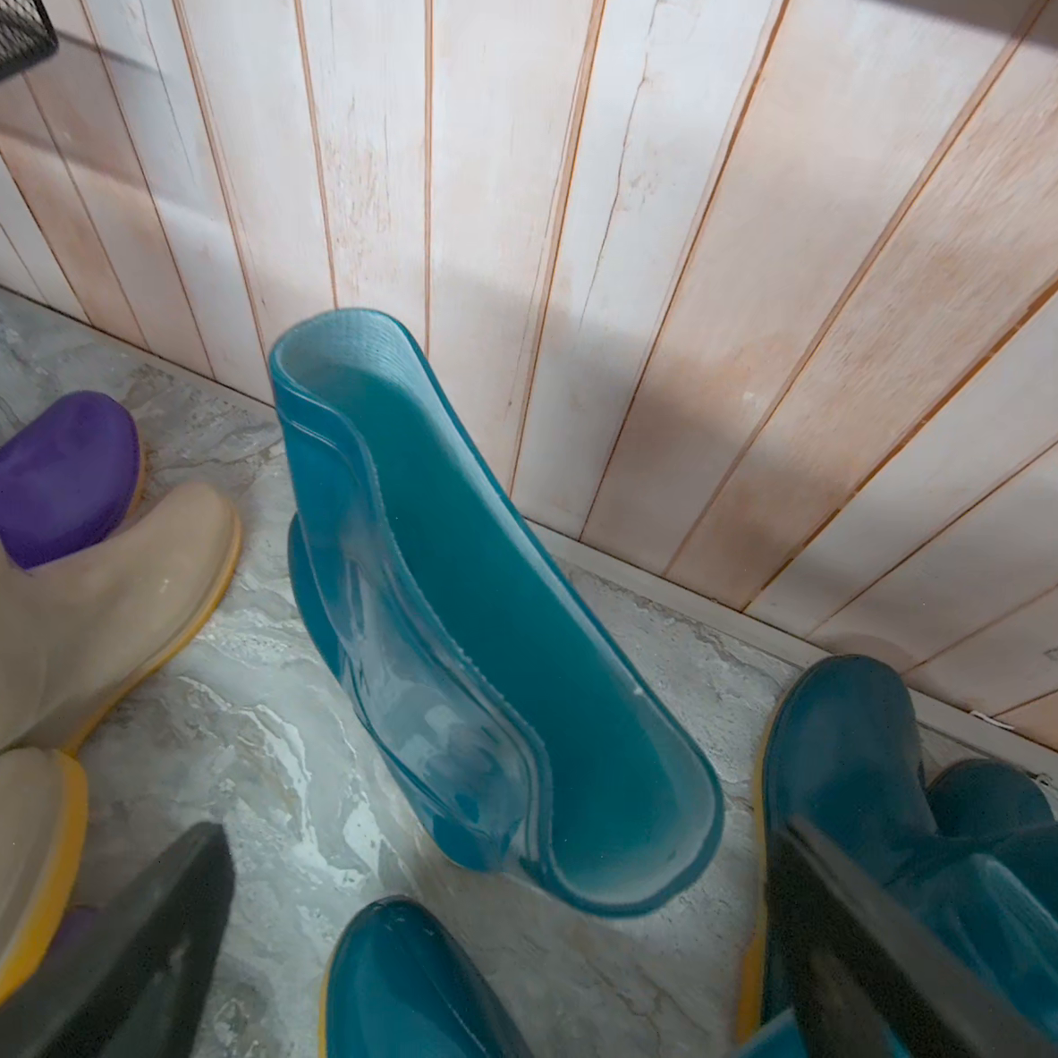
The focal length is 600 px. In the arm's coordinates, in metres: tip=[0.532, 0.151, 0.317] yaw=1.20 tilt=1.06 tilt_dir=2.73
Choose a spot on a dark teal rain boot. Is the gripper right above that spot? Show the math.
Dark teal rain boot: at (409, 1003)
Spot straight below the gripper: (466, 923)
Error right in the image ≈ -0.027 m
Error up in the image ≈ -0.031 m
Image right, in the arm's axes = (cos(yaw), sin(yaw)) = (cos(1.20), sin(1.20)) = (0.362, 0.932)
Image up, in the arm's axes = (-sin(yaw), cos(yaw)) = (-0.932, 0.362)
Move = error right × image right + error up × image up = -0.027 × (0.362, 0.932) + (-0.031) × (-0.932, 0.362) = (0.019, -0.036) m
Target = tip + move = (0.532, 0.151) + (0.019, -0.036) = (0.551, 0.115) m
Distance to move = √(0.019² + (-0.036)²) = 0.041 m
Lined up (within 0.02 m)? 0.041 ≥ 0.02, so no
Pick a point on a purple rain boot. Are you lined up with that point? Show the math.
Purple rain boot: at (57, 486)
Spot straight below the gripper: (466, 923)
Error right in the image ≈ -0.283 m
Error up in the image ≈ 0.224 m
Image right, in the arm's axes = (cos(yaw), sin(yaw)) = (cos(1.20), sin(1.20)) = (0.362, 0.932)
Image up, in the arm's axes = (-sin(yaw), cos(yaw)) = (-0.932, 0.362)
Move = error right × image right + error up × image up = -0.283 × (0.362, 0.932) + 0.224 × (-0.932, 0.362) = (-0.311, -0.183) m
Target = tip + move = (0.532, 0.151) + (-0.311, -0.183) = (0.221, -0.032) m
Distance to move = √((-0.311)² + (-0.183)²) = 0.361 m
Lined up (within 0.02 m)? 0.361 ≥ 0.02, so no
